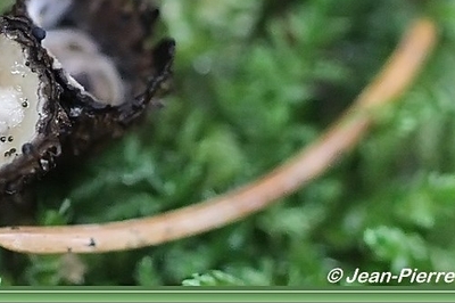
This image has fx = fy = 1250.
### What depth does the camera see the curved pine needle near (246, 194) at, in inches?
approx. 1.6 inches

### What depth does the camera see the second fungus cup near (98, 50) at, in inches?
approx. 1.6 inches

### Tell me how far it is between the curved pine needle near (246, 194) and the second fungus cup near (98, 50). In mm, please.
approx. 7 millimeters

